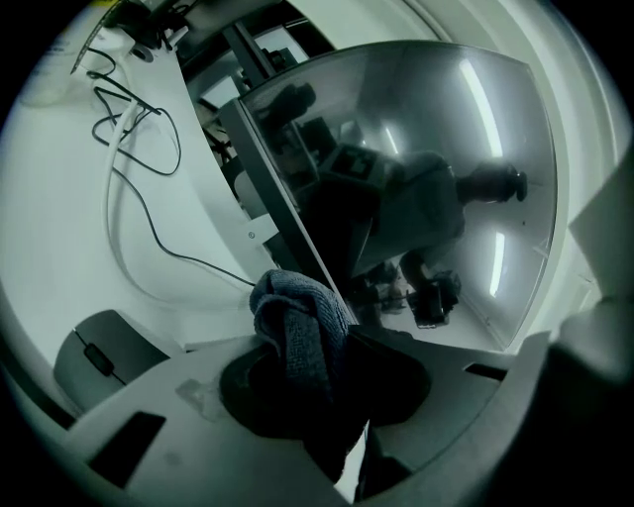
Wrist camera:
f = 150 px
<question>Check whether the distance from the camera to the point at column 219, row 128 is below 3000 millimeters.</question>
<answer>Yes</answer>
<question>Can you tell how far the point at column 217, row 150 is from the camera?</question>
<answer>125.8 centimeters</answer>
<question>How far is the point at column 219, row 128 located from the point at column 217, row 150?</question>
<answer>32.6 centimeters</answer>
